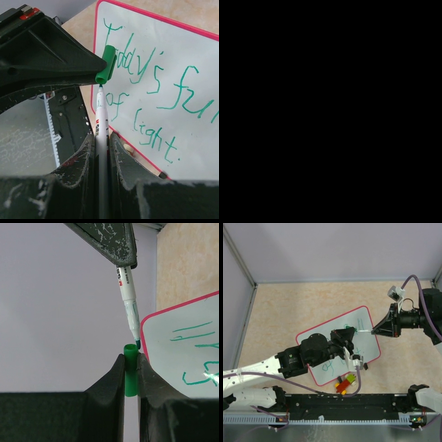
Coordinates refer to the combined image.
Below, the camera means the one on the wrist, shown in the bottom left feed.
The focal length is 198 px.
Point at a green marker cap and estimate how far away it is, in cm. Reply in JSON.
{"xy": [130, 373], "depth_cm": 14.2}
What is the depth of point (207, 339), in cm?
28.9
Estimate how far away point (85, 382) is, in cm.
68.6
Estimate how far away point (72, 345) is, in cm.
68.1
